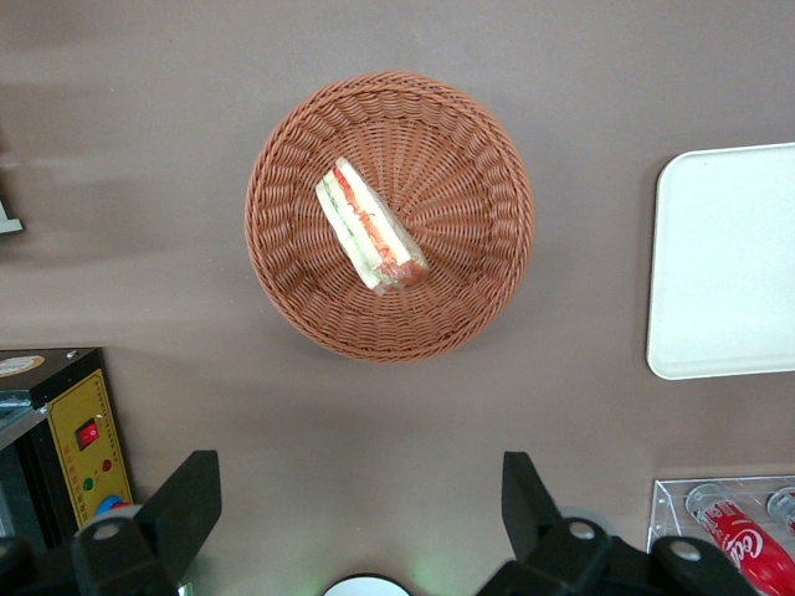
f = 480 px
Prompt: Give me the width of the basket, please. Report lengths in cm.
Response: 29.0

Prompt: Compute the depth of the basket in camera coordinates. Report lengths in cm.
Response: 52.5

